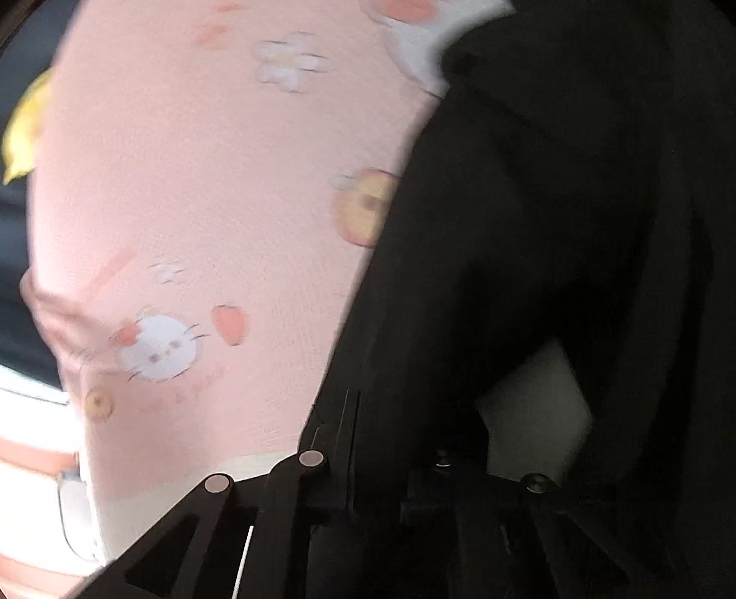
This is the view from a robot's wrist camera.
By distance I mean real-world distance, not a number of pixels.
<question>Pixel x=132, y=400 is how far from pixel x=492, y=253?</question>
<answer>21.8 inches</answer>
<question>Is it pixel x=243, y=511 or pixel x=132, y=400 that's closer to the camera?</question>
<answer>pixel x=243, y=511</answer>
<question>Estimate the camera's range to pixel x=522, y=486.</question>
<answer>2.6 inches</answer>
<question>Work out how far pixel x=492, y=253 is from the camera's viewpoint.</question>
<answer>4.6 inches</answer>
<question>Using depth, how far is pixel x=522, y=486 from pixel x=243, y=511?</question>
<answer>3.1 inches</answer>
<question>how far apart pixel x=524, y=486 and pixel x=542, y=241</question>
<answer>3.9 inches</answer>
